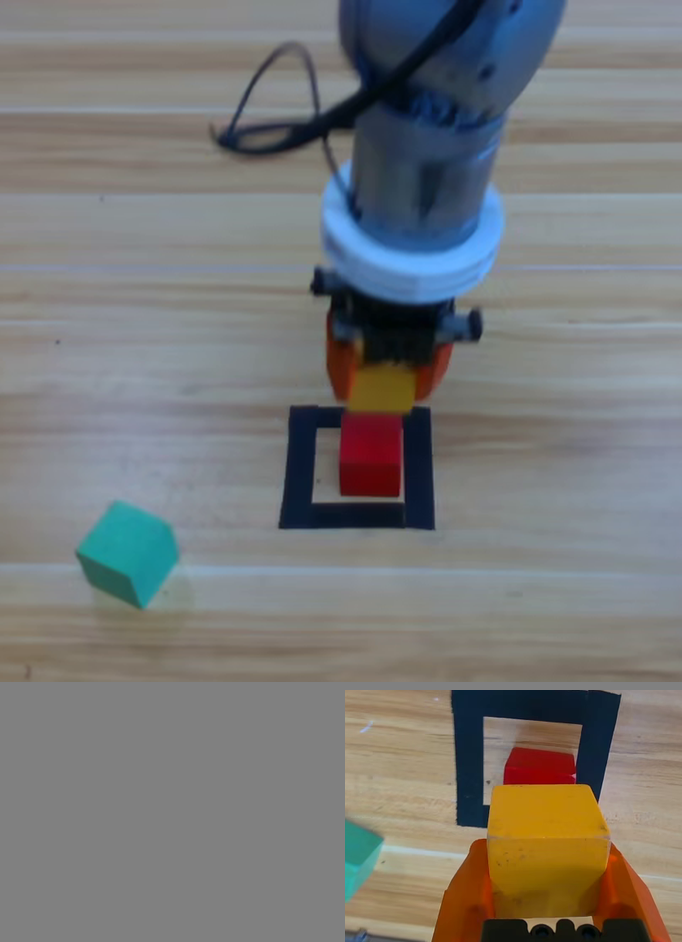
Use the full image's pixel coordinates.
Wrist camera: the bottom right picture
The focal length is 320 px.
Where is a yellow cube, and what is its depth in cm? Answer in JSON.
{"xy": [547, 843], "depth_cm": 10.8}
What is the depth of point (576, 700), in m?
0.192
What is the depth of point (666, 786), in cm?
21.4
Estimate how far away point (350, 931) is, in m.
0.321
